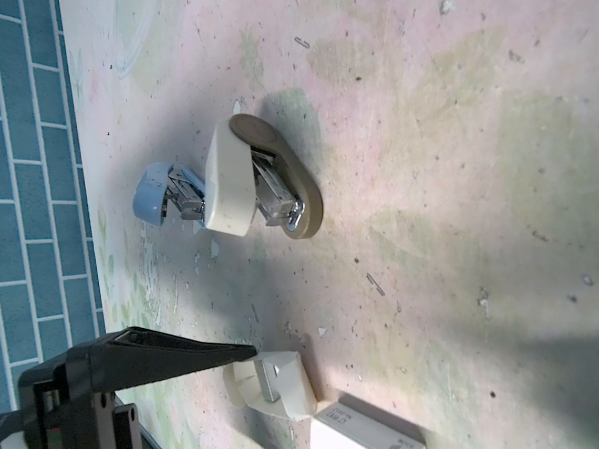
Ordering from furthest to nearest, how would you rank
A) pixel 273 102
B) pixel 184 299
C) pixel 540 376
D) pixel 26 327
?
pixel 26 327
pixel 184 299
pixel 273 102
pixel 540 376

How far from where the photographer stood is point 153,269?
1.369 feet

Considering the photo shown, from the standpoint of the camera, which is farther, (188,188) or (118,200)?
(118,200)

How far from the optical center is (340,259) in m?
0.16

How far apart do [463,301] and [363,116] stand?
8.0 cm

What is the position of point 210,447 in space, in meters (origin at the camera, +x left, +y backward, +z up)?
(0.078, -0.320, -0.188)

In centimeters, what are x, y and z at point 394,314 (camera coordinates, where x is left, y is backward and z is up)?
(-3.9, -13.8, -3.5)

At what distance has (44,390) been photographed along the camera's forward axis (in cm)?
16.3

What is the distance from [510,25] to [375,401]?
139 mm

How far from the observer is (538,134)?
0.304 ft

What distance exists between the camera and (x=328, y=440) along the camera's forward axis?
14.5 cm

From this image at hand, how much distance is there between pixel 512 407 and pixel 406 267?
0.06m

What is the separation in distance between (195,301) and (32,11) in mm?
681

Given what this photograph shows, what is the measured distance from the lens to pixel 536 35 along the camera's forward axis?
0.09 meters

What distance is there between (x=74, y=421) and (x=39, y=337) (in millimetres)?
649

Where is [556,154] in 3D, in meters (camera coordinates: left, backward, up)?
(-0.070, -0.089, 0.018)

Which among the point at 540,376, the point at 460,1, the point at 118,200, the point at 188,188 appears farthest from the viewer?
the point at 118,200

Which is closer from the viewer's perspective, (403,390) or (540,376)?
(540,376)

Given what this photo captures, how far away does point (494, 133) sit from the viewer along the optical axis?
103mm

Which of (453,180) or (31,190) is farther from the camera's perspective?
(31,190)

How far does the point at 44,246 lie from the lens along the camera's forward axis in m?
0.72

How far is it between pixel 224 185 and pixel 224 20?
137mm

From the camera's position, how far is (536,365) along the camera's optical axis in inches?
3.60
